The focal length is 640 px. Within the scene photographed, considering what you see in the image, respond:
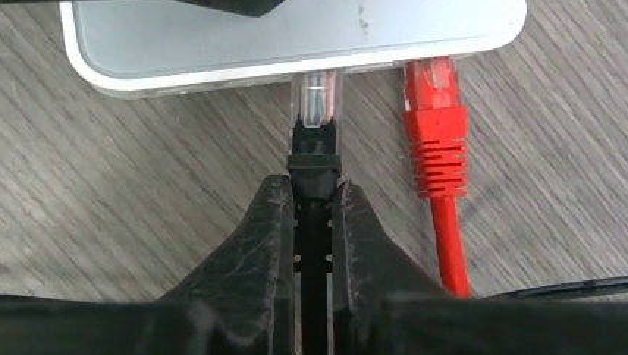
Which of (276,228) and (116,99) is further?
(116,99)

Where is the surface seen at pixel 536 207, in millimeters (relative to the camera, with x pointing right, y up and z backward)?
(62, -8, -175)

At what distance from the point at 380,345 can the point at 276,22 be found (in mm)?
106

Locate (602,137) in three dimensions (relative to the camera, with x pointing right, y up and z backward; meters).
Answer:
(0.083, 0.012, -0.179)

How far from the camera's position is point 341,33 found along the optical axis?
0.134m

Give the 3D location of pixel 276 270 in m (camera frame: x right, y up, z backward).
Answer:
(-0.005, -0.013, -0.093)

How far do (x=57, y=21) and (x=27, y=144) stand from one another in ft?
0.094

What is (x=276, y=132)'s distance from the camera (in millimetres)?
156

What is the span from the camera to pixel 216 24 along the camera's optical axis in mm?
129

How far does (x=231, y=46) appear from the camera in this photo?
0.130 metres

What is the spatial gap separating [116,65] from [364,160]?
6.7 centimetres

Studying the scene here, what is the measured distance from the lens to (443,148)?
14.9cm

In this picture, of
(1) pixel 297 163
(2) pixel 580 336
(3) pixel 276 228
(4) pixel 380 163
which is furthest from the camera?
(4) pixel 380 163

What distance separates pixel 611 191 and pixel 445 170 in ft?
0.206

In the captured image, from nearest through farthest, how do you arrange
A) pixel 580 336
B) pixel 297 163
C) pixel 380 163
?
pixel 580 336 → pixel 297 163 → pixel 380 163

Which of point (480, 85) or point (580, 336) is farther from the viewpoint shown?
point (480, 85)

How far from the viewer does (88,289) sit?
0.148 m

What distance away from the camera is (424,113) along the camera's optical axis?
0.146 metres

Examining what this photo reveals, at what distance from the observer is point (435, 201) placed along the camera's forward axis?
15.3cm

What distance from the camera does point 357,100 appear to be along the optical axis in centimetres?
16.1

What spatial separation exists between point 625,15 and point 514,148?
54mm

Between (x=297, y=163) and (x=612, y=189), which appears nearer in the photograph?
(x=297, y=163)
